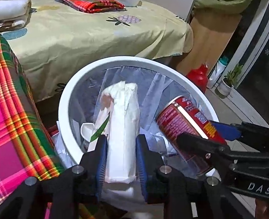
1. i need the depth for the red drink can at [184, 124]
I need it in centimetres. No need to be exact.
15
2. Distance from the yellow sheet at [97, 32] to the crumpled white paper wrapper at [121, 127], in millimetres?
480
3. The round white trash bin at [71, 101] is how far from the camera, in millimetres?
195
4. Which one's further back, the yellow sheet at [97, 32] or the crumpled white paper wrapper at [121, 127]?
yellow sheet
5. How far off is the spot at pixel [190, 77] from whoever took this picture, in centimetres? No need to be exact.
93
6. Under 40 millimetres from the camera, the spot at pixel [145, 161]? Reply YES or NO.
NO
